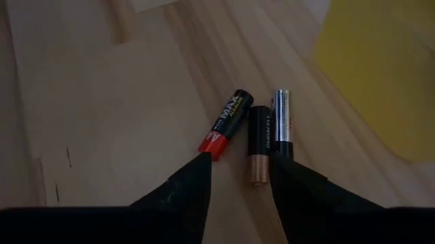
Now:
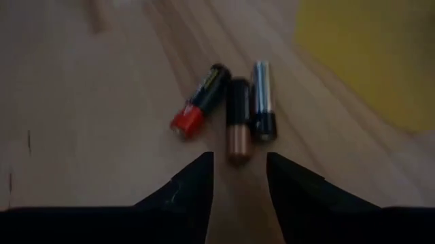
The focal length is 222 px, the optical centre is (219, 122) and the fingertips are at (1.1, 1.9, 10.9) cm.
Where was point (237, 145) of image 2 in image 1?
[258, 173]
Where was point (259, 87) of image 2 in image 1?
[280, 116]
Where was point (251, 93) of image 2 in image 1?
[272, 122]
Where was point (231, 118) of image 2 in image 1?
[253, 146]
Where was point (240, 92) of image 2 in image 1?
[261, 119]
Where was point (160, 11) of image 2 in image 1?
[183, 23]
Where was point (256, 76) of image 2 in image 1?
[277, 104]
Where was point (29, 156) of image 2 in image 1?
[69, 168]
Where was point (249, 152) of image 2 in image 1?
[268, 179]
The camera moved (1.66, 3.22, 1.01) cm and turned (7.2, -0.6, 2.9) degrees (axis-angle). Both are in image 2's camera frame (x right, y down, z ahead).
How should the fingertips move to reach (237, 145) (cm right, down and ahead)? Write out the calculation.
Match in image 1: (258, 173)
Lens distortion: small
Corrected for the turn = (258, 173) rotated by (-7.2, 0.6, -2.9) degrees = (265, 201)
Disparity in y = 201 - 145 = 56 px
Pixels from centre = 201 - 122 = 79 px
Depth = (focal length * move down - pixels from centre * move ahead) / disparity = (222 * 3.22 - 79 * 1.01) / 56 = (714.84 - 79.79) / 56 = 635.05 / 56 = 11.3 cm
Right of the camera = (x - centre x) * depth / focal length = (237 - 219) * 11.3 / 222 = 0.9 cm
Down from the camera = (y - centre y) * depth / focal length = (145 - 122) * 11.3 / 222 = 1.2 cm
From the fingertips = (right, down, depth) - fingertips = (0.9, 1.2, 11.3) - (1.1, 1.9, 10.9) = (-0.2, -0.7, 0.4) cm
Would closing now pinch that exact spot? maybe
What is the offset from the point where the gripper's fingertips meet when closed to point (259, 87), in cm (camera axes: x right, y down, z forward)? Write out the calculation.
Match in image 1: (280, 116)
Lens distortion: small
Corrected for the turn = (280, 116) rotated by (-7.2, 0.6, -2.9) degrees = (283, 141)
Disparity in y = 141 - 87 = 54 px
Pixels from centre = 141 - 122 = 19 px
Depth = (focal length * move down - pixels from centre * move ahead) / disparity = (222 * 3.22 - 19 * 1.01) / 54 = (714.84 - 19.19) / 54 = 695.65 / 54 = 12.9 cm
Right of the camera = (x - centre x) * depth / focal length = (259 - 219) * 12.9 / 222 = 2.3 cm
Down from the camera = (y - centre y) * depth / focal length = (87 - 122) * 12.9 / 222 = -2.0 cm
From the fingertips = (right, down, depth) - fingertips = (2.3, -2.0, 12.9) - (1.1, 1.9, 10.9) = (1.2, -3.9, 2.0) cm
Would closing now pinch that exact spot? no
